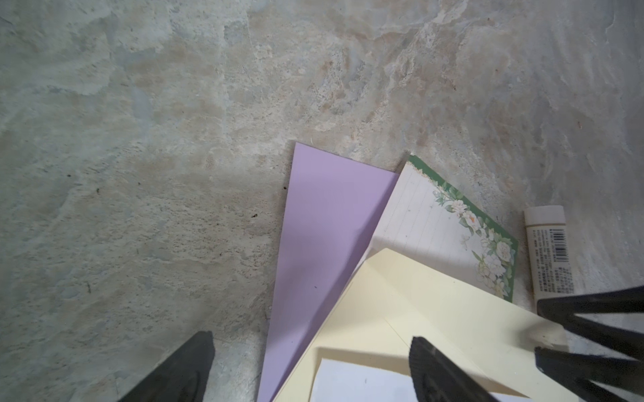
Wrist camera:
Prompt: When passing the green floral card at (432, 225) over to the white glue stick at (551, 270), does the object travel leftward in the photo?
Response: No

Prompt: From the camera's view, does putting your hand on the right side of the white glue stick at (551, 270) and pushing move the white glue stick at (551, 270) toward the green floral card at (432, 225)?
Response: Yes

